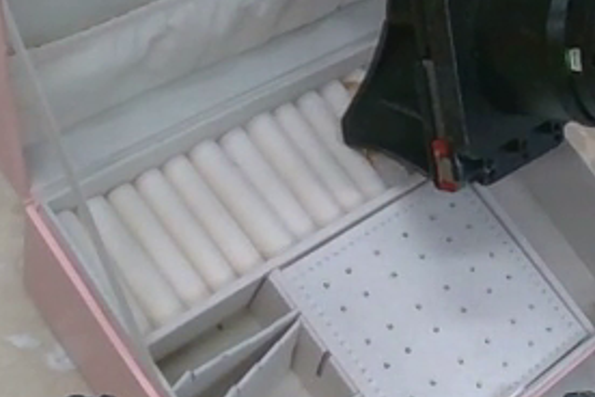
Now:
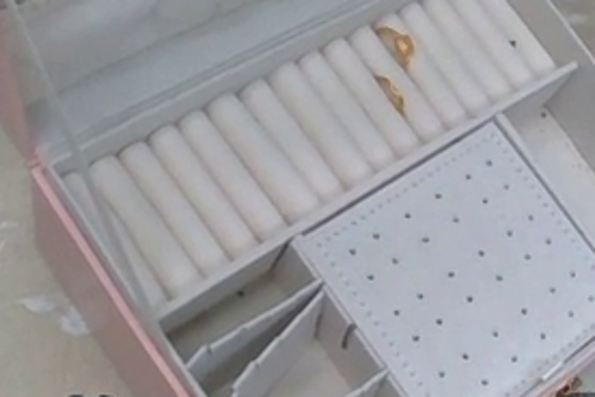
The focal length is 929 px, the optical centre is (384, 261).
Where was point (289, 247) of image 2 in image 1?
[267, 280]
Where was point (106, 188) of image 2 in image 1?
[96, 225]
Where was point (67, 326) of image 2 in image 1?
[52, 362]
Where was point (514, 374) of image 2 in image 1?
out of view
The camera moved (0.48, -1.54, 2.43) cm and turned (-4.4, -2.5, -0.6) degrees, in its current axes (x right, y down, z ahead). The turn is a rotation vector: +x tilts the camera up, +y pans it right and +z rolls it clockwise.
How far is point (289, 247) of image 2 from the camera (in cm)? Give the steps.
Same point in image 1: (267, 280)
Lens distortion: small
With the camera's turn undone = (267, 280) rotated by (4.4, 2.5, 0.6) degrees = (308, 208)
Parallax in y = 208 − 247 = -39 px
Pixels from centre = 208 − 261 = -53 px
Depth = (focal length × move down − pixels from centre × move ahead) / parallax = (929 × (-1.54) − (-53) × 2.43) / (-39) = (-1430.66 − (-128.79)) / (-39) = -1301.87 / (-39) = 33.4 cm
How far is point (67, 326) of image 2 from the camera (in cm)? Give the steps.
Same point in image 1: (52, 362)
Lens distortion: small
With the camera's turn undone = (52, 362) rotated by (4.4, 2.5, 0.6) degrees = (98, 286)
Parallax in y = 286 − 326 = -40 px
Pixels from centre = 286 − 261 = 25 px
Depth = (focal length × move down − pixels from centre × move ahead) / parallax = (929 × (-1.54) − 25 × 2.43) / (-40) = (-1430.66 − 60.75) / (-40) = -1491.41 / (-40) = 37.3 cm
